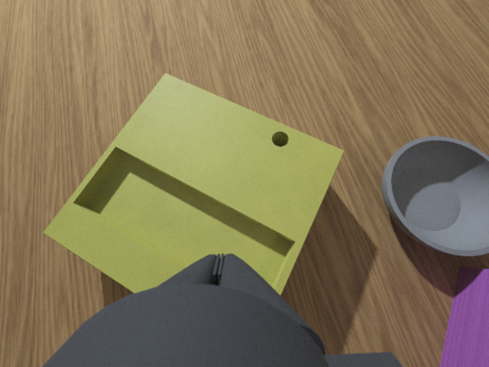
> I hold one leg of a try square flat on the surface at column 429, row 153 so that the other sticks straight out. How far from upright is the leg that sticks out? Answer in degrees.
53 deg.
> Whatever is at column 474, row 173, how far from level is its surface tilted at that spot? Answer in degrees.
58 deg.
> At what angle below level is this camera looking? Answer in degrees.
73 deg.
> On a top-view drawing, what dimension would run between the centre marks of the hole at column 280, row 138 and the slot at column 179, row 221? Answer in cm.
9.6 centimetres.
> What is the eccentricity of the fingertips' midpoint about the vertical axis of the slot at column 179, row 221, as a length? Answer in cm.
4.2 centimetres.
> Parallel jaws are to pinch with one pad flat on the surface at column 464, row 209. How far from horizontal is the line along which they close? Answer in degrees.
55 deg.
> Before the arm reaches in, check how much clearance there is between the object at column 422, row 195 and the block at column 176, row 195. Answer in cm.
4.5 centimetres.
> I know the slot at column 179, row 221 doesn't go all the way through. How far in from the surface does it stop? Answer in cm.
1.3 centimetres.
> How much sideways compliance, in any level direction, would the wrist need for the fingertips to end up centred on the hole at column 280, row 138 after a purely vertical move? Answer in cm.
9.5 centimetres.
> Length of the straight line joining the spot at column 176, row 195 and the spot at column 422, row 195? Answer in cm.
22.2 centimetres.
